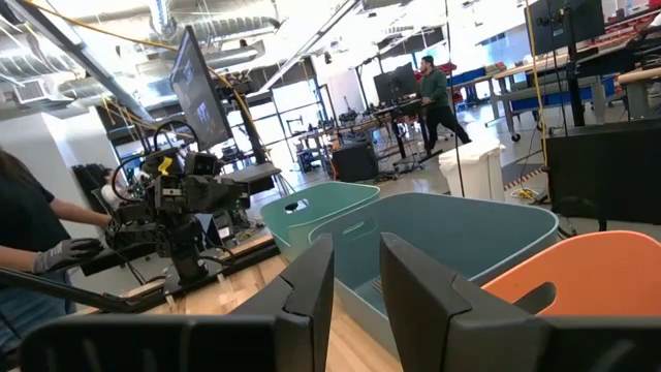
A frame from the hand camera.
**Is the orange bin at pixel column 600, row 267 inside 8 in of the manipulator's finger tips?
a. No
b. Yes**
a. No

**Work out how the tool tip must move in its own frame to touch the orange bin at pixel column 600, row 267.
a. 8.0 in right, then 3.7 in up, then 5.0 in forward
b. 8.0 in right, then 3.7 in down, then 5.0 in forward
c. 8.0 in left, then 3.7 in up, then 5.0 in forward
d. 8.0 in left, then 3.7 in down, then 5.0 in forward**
b. 8.0 in right, then 3.7 in down, then 5.0 in forward

